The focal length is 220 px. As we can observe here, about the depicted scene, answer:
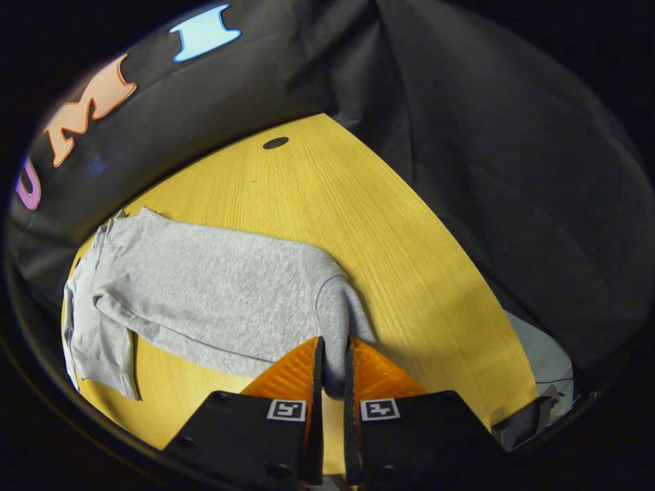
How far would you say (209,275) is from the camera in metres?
0.211

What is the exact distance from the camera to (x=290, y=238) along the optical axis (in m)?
0.224

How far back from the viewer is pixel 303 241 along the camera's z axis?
21.8cm

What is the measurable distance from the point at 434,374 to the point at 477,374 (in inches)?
1.46

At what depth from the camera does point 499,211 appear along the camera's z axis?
425mm

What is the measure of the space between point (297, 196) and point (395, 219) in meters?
0.122

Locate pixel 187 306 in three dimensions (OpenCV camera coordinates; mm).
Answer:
(-149, 72, 189)

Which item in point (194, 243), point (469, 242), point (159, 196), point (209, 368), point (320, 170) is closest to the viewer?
point (209, 368)

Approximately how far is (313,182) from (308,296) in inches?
6.77

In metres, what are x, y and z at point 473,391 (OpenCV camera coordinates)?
(0.107, 0.122, 0.098)

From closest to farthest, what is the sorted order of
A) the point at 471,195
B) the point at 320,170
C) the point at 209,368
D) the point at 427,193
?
1. the point at 209,368
2. the point at 320,170
3. the point at 471,195
4. the point at 427,193

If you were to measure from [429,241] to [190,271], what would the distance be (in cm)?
26.2

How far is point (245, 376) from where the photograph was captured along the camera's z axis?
13.8cm

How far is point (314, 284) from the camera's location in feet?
0.574

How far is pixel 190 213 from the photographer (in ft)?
0.975

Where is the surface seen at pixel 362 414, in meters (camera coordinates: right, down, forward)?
(0.012, 0.068, 0.055)

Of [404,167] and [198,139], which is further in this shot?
[404,167]

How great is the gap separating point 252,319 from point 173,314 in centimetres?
10.2

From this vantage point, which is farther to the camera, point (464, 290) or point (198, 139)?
point (198, 139)

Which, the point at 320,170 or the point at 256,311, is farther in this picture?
the point at 320,170

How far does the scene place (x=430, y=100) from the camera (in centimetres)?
39.9

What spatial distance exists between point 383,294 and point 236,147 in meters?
0.478

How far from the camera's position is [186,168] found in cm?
45.0
